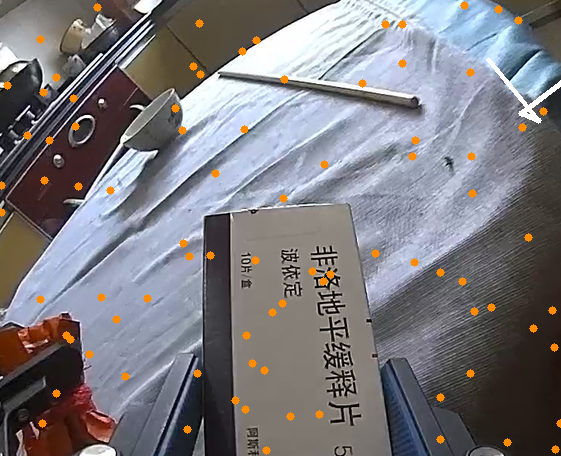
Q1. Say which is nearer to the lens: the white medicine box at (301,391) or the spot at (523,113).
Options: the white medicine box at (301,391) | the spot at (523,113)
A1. the white medicine box at (301,391)

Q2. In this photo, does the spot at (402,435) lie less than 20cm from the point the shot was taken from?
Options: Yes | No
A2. Yes

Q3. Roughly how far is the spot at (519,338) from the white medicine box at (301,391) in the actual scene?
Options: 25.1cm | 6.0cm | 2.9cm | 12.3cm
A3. 12.3cm

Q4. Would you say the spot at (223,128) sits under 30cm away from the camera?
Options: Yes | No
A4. No

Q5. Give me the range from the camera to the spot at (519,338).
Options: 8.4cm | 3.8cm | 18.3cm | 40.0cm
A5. 18.3cm

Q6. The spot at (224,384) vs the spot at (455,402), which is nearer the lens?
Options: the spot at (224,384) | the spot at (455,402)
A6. the spot at (224,384)

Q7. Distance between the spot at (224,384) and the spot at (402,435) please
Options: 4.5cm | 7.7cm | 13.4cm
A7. 4.5cm

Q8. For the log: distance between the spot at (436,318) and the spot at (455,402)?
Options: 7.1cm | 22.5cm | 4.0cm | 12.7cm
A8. 4.0cm

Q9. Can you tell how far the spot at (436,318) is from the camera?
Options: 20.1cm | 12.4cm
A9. 20.1cm

